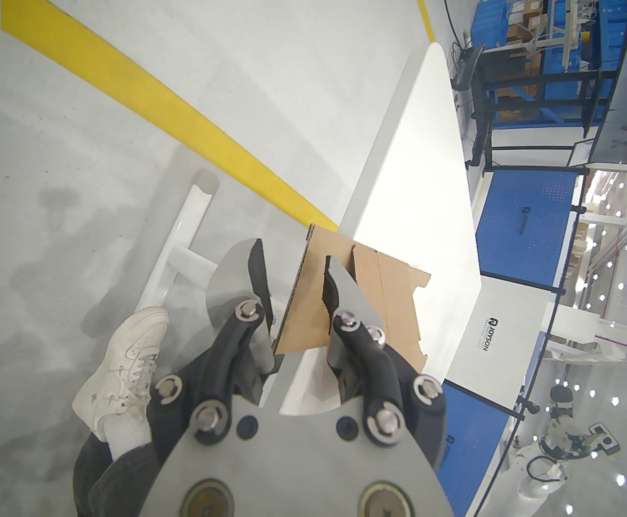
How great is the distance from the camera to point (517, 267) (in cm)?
271.8

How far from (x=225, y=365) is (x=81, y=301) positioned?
678 mm

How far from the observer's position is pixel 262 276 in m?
0.110

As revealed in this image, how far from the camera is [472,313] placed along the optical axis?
9.438 feet

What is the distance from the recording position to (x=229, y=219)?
74.4 cm

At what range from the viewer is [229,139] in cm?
69.3

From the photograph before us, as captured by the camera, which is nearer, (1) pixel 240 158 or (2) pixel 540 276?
(1) pixel 240 158

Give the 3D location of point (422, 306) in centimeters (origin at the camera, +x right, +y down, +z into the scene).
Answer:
(17.9, 6.4, 33.8)

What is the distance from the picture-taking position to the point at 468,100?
2112 millimetres

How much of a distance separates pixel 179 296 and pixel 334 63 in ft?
3.440

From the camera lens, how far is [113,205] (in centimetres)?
53.6

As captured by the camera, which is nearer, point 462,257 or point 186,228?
point 462,257

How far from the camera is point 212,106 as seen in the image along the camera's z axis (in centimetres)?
63.8

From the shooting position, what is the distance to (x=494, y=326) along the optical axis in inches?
105.74

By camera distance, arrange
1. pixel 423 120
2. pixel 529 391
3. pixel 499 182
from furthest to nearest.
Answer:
1. pixel 499 182
2. pixel 529 391
3. pixel 423 120

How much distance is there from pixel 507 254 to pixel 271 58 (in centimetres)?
346.4

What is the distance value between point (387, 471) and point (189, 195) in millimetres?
708

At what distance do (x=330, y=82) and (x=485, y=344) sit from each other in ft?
10.545

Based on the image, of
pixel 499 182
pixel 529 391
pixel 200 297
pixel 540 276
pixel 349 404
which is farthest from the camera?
pixel 499 182

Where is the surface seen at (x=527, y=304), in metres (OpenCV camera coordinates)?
(2.615, 0.475, 2.541)

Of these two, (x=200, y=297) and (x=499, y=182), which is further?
(x=499, y=182)

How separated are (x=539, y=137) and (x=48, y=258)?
399.6cm

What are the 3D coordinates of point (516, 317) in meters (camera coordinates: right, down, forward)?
(2.500, 0.629, 2.564)
